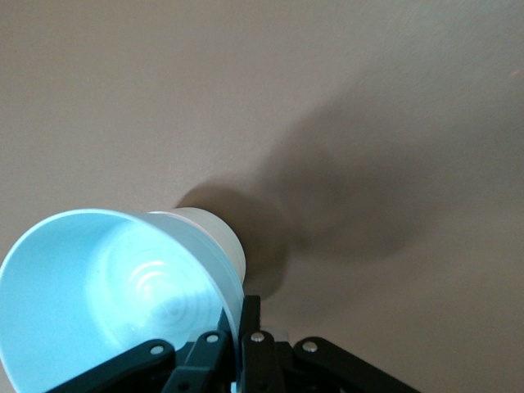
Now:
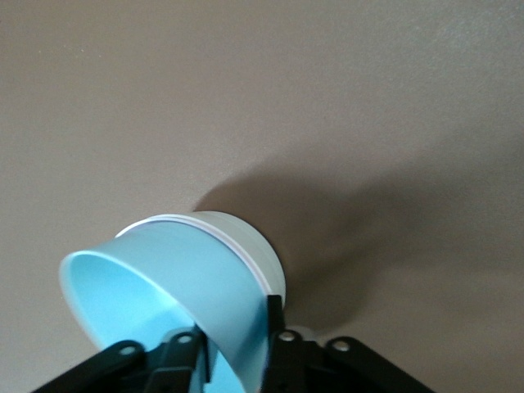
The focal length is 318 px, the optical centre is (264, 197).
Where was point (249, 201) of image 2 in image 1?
[219, 198]
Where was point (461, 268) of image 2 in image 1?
[362, 245]
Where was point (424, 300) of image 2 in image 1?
[340, 268]
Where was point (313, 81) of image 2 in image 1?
[263, 114]
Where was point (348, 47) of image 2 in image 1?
[286, 92]
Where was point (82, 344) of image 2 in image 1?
hidden
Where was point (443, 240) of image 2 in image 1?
[351, 226]
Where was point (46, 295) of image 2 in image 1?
hidden
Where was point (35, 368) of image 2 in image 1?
hidden
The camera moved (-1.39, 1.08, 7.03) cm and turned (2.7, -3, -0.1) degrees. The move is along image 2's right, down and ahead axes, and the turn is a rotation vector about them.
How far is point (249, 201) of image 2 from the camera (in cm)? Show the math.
Same point in image 1: (219, 198)
Lens distortion: small
Without the rotation = (219, 198) rotated by (-2.7, 3, 0.1) degrees = (236, 213)
Disparity in x = 236 − 249 = -13 px
Pixels from centre = 236 − 264 = -28 px
Depth = (focal length × move right − pixels from centre × move ahead) ÷ disparity = (318 × (-1.39) − (-28) × 7.03) ÷ (-13) = (-442.02 − (-196.84)) ÷ (-13) = -245.18 ÷ (-13) = 18.9 cm
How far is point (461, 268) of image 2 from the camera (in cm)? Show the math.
Same point in image 1: (362, 245)
Lens distortion: small
Without the rotation = (362, 245) rotated by (-2.7, 3, 0.1) degrees = (381, 262)
Disparity in x = 381 − 461 = -80 px
Pixels from centre = 381 − 264 = 117 px
Depth = (focal length × move right − pixels from centre × move ahead) ÷ disparity = (318 × (-1.39) − 117 × 7.03) ÷ (-80) = (-442.02 − 822.51) ÷ (-80) = -1264.53 ÷ (-80) = 15.8 cm
